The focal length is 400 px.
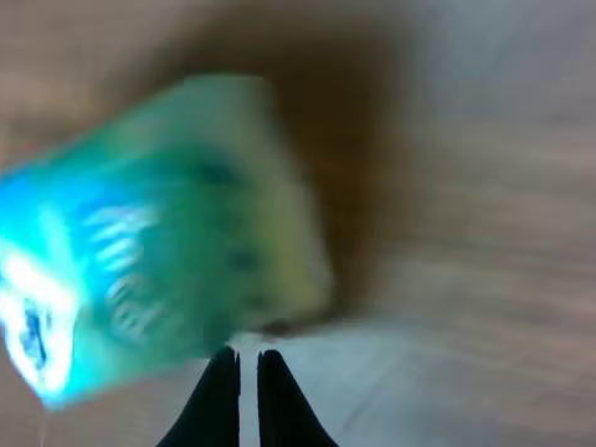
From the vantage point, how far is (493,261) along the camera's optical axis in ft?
0.311

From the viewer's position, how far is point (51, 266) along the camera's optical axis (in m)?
0.069

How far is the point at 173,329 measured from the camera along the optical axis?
0.245 ft

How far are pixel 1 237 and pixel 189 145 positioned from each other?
0.039 metres

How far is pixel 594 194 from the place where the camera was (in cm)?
8.8

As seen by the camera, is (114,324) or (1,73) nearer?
(114,324)

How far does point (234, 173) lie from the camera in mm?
77

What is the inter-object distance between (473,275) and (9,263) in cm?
9.8

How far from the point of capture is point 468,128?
0.283ft

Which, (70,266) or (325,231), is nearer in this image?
(70,266)

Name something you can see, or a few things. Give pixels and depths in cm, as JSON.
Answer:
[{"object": "packet", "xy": [140, 236], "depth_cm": 6.9}]

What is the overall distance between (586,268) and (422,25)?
0.063 metres

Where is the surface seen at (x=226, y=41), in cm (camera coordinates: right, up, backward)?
(-1.5, 3.9, -8.5)

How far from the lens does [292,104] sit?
0.088 metres

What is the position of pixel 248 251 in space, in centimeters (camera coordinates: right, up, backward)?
(-1.0, -0.6, -8.0)

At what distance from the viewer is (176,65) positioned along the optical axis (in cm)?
8.7

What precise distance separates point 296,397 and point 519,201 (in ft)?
0.204

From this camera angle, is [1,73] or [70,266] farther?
[1,73]
